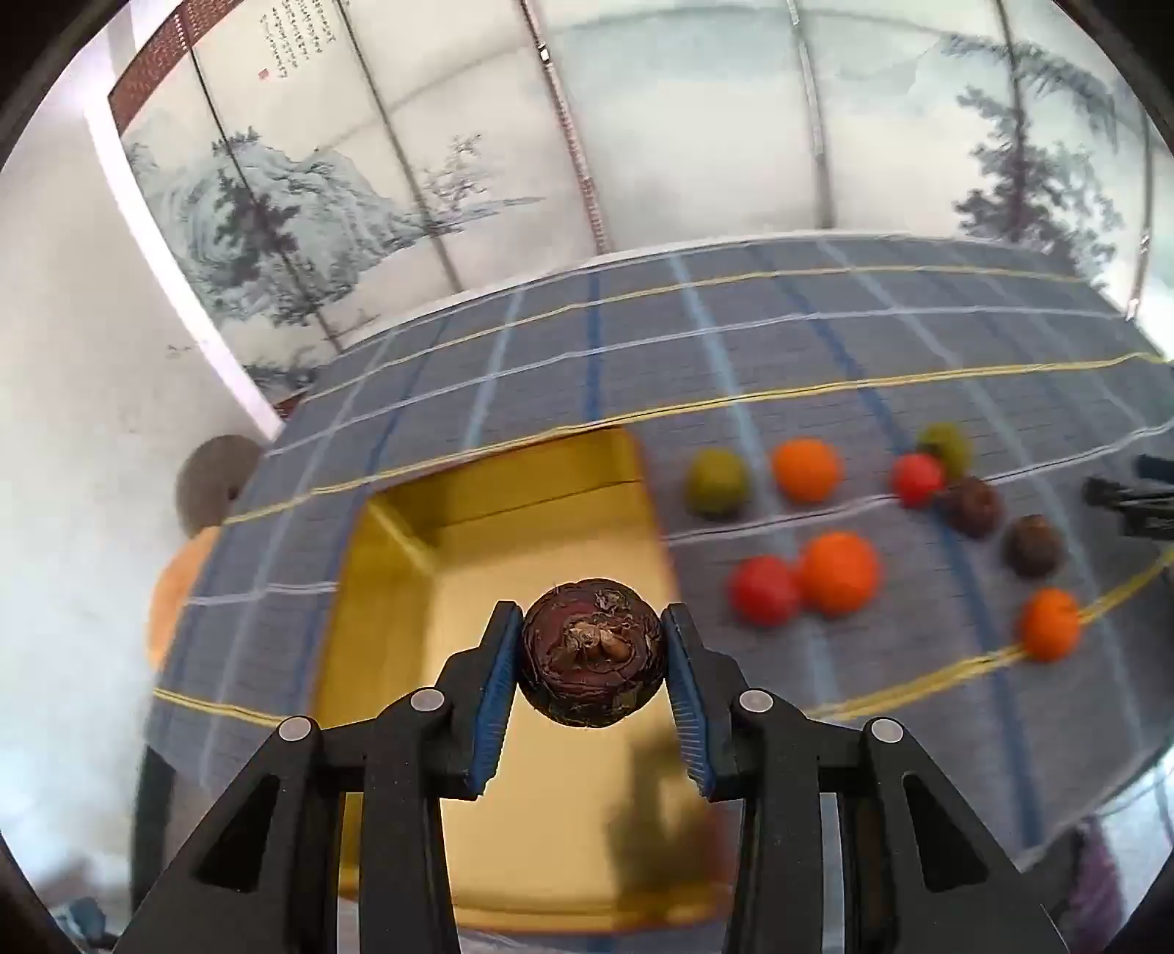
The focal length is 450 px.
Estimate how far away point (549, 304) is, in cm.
49.3
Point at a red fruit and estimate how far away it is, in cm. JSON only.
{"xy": [764, 591], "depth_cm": 18.4}
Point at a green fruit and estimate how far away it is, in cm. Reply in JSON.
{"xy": [719, 481], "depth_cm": 22.5}
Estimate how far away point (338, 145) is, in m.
0.767
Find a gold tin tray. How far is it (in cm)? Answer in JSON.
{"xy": [588, 833], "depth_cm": 15.4}
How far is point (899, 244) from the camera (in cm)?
43.4
